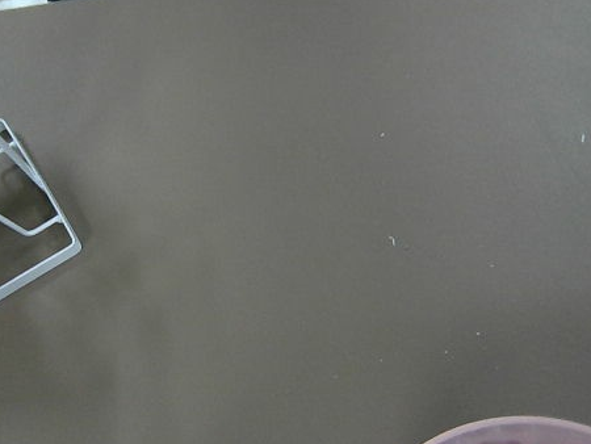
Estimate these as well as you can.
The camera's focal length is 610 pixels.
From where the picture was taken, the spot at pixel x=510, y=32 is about 49.3 cm away.
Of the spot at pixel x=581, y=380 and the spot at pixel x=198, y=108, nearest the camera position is the spot at pixel x=581, y=380.
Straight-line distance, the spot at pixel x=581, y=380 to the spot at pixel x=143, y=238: 30.7 cm.
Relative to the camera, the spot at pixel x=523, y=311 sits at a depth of 41.1 cm.
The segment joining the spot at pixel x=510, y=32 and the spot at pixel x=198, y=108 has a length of 25.3 cm.
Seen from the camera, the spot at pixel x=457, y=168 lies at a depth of 45.1 cm.
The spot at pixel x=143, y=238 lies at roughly 43.9 cm from the camera.
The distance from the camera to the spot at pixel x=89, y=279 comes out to 42.9 cm.
